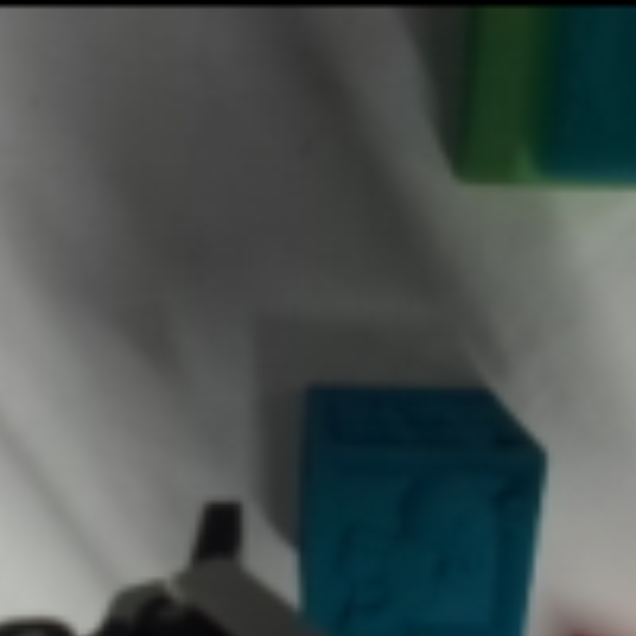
**Question:** Point to a blue cube. Write "n/a" for anything that's not in the picture.
**Answer:** (416,524)

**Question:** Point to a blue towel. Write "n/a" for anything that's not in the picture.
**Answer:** n/a

**Question:** From this vantage point, how far off is the spot at (537,365) in inches? No need to be exact. Write numbers in words.
**Answer:** nine inches

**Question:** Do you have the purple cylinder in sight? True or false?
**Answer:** false

